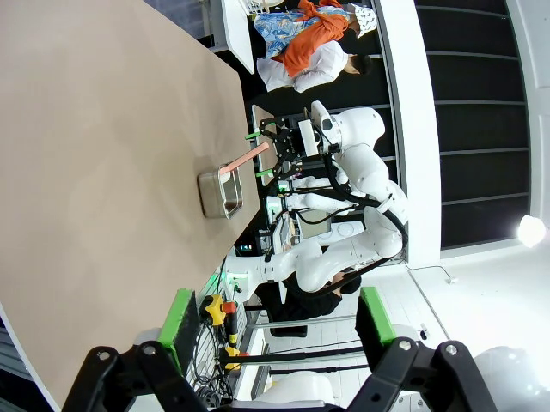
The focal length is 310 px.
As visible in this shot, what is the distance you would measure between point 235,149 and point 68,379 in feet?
2.987

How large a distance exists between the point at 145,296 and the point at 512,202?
20.141 feet

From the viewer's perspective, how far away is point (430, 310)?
3579 mm

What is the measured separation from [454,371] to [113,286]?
0.379 m

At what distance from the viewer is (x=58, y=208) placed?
0.275 meters

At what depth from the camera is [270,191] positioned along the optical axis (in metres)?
2.497

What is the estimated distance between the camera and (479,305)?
348.6cm

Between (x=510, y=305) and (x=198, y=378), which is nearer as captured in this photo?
(x=198, y=378)

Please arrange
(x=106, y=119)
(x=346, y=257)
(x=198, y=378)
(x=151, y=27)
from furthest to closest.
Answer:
(x=346, y=257) > (x=198, y=378) > (x=151, y=27) > (x=106, y=119)

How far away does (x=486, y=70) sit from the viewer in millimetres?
3988

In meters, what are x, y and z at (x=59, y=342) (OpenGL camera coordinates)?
(-0.216, -0.133, -0.242)

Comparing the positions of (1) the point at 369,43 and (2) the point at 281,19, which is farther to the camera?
(1) the point at 369,43

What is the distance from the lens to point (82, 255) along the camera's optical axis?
1.000ft

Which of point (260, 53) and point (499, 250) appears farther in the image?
point (499, 250)

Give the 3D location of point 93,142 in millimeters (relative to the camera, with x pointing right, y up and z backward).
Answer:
(-227, 85, -341)

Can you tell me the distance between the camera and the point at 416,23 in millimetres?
3887

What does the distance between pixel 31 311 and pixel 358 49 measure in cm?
501.4

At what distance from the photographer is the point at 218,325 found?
3.365 ft

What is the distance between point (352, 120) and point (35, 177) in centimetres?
66.3

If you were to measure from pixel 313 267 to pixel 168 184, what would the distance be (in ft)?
2.355

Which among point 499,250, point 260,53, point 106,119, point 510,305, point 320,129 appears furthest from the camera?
point 499,250

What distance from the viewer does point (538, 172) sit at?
4.206 meters

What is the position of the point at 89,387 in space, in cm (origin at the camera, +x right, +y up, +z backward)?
(-5.9, -5.6, -7.6)
